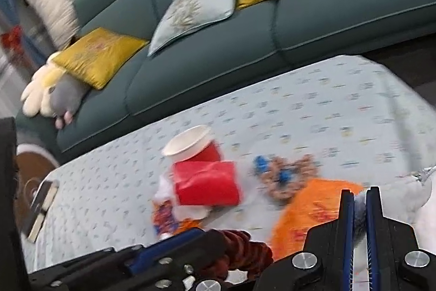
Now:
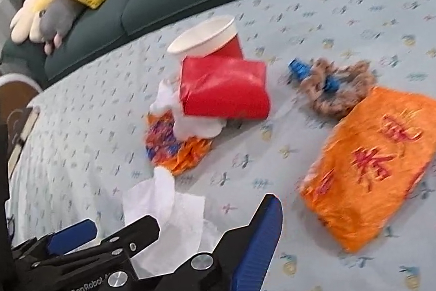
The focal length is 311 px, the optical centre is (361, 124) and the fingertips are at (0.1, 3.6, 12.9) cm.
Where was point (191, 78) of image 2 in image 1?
[181, 177]
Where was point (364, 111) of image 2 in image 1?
[301, 199]
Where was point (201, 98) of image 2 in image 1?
[190, 191]
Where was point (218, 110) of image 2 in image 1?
[202, 200]
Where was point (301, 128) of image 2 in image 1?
[264, 211]
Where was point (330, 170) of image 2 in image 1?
[277, 244]
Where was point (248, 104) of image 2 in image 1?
[223, 195]
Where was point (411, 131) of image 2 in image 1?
[332, 213]
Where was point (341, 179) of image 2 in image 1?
[283, 250]
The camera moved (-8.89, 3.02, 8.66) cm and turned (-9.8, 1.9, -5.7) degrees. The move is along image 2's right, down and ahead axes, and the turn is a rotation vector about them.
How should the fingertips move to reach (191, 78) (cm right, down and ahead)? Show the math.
Match in image 1: (181, 177)
Lens distortion: too large to triangulate
Depth by eye ≈ 26.2 cm
Right of the camera ≈ -16.2 cm
Down from the camera ≈ -4.3 cm
From the fingertips = (right, down, depth) − fingertips = (-16.2, -4.3, 26.2) − (0.1, 3.6, 12.9) = (-16.3, -7.9, 13.3) cm
Between the fingers? no
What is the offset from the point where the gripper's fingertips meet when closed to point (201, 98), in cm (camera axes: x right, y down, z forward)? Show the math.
Match in image 1: (190, 191)
Lens distortion: too large to triangulate
Depth by eye ≈ 26.7 cm
Right of the camera ≈ -15.2 cm
Down from the camera ≈ -2.5 cm
From the fingertips = (right, down, depth) − fingertips = (-15.2, -2.5, 26.7) − (0.1, 3.6, 12.9) = (-15.3, -6.1, 13.8) cm
Between the fingers? no
